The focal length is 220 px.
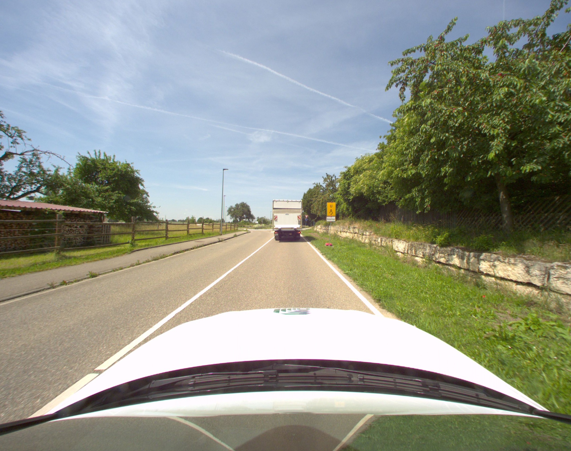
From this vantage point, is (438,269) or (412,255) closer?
(438,269)

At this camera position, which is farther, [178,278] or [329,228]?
[329,228]

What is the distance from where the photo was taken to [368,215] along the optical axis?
66.9ft

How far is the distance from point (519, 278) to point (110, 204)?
26.9m

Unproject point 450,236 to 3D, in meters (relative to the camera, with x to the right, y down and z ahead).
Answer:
(5.62, 0.36, 7.53)

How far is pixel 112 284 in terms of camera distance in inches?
233

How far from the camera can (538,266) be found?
431 cm

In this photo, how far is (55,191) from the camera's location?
53.8 feet

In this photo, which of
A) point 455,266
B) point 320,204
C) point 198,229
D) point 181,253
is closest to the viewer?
point 455,266

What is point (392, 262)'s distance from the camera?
28.6 feet

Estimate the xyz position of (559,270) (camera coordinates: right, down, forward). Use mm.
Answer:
(4988, 807, 3991)

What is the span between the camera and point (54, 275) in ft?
21.7

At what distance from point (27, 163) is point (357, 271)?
74.9 feet

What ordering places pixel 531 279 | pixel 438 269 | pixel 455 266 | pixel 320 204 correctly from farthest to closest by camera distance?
pixel 320 204 > pixel 438 269 > pixel 455 266 > pixel 531 279

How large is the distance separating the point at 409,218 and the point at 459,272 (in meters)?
8.36

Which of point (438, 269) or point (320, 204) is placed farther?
point (320, 204)

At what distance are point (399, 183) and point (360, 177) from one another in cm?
592

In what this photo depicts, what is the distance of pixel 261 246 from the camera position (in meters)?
16.2

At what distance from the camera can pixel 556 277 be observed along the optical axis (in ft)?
13.2

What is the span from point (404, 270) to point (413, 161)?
4.39 m

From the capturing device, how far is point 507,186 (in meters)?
7.09

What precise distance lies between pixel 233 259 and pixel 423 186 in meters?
7.97

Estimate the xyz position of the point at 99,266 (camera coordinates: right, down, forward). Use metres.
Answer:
(-6.50, 1.43, 7.96)
